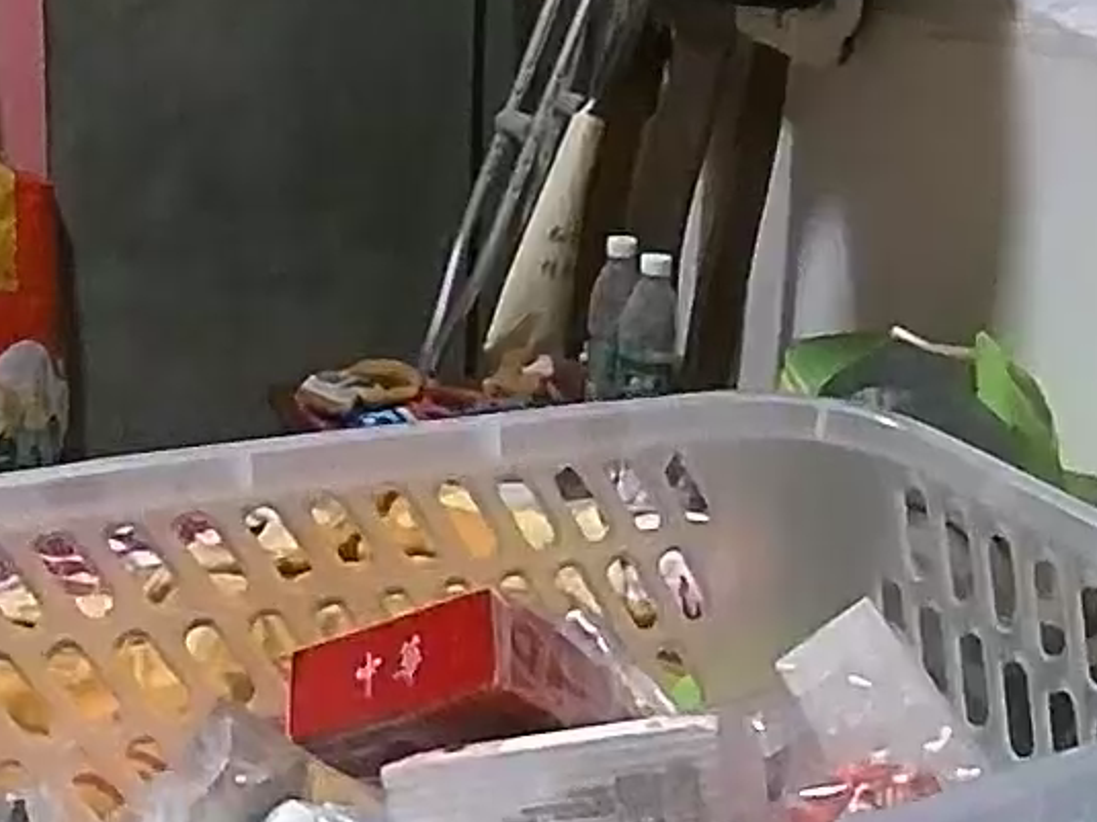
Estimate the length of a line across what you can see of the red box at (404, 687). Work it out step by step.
Actual size ≈ 7.1 cm
Edge pixels: (286, 716), (589, 643)
Size in pixels = √((589 − 286)² + (716 − 643)²) = 312 px
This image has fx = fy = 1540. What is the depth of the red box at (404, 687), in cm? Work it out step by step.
Depth = focal length × actual size ÷ size in pixels = 1540 × 7.1 ÷ 312 = 35.0 cm
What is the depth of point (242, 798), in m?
0.30
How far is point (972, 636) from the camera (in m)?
0.37
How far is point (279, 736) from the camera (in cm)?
34.9
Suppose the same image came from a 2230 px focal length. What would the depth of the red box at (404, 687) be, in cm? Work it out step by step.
Depth = focal length × actual size ÷ size in pixels = 2230 × 7.1 ÷ 312 = 50.7 cm
